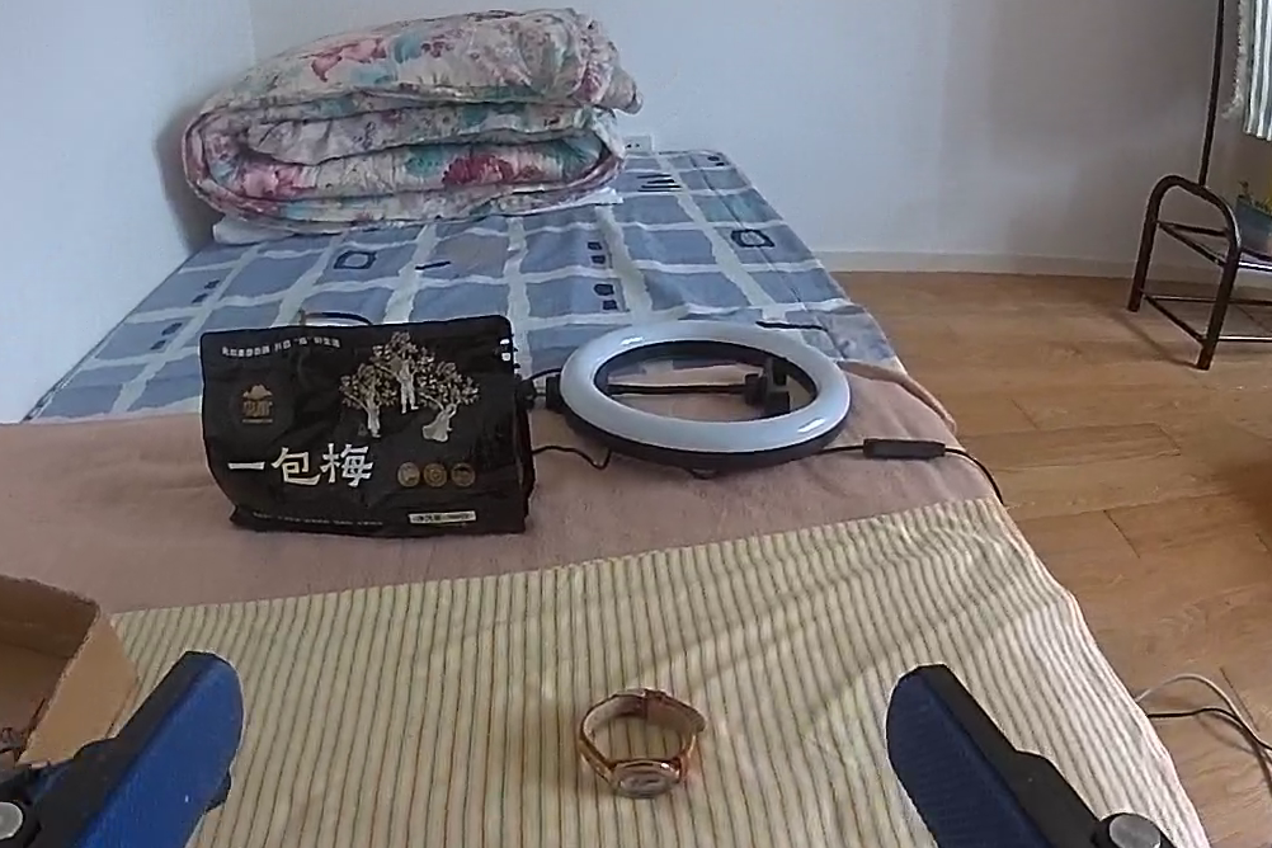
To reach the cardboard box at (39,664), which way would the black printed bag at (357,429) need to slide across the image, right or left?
left
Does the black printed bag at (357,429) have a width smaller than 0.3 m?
yes
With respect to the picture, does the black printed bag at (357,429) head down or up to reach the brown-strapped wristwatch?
down
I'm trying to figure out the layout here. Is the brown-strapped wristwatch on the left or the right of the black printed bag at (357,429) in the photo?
right
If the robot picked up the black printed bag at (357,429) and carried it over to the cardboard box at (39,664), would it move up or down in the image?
down
